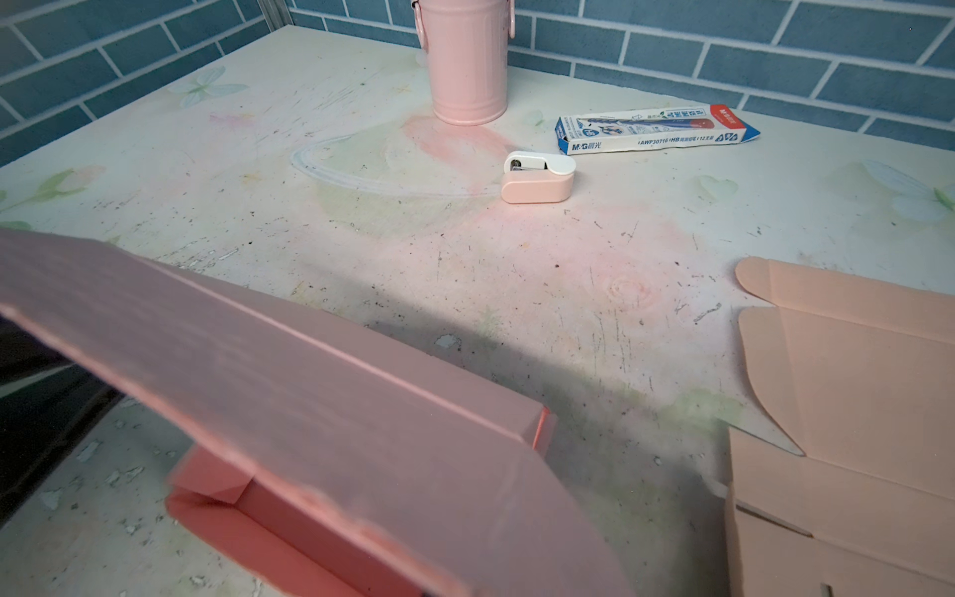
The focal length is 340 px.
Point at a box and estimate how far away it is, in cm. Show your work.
Position in the image: (694, 125)
Edge pixels: (557, 135), (743, 122)
Apparent size = sqrt((743 - 557)^2 + (135 - 122)^2) = 186 px
Physical size: about 19.3 cm
Depth = focal length * physical size / apparent size = 340 * 19.3 / 186 = 35.3 cm
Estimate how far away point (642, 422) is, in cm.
20.5
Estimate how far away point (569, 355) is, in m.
0.230
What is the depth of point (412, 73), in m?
0.479
